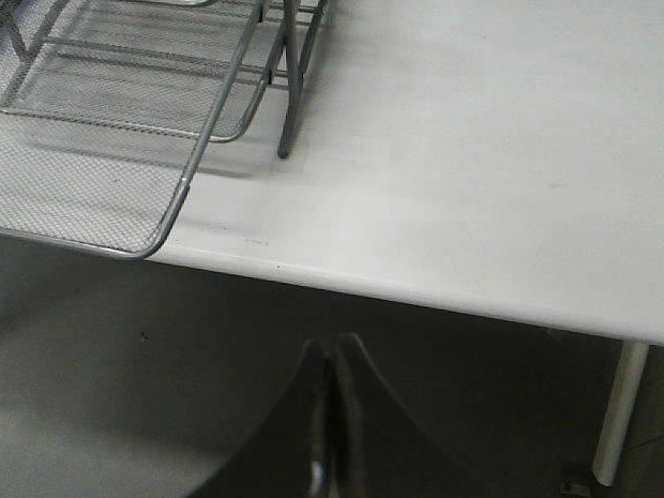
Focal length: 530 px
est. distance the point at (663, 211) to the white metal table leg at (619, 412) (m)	0.464
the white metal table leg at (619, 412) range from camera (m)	0.800
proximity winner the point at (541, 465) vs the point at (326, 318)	point at (541, 465)
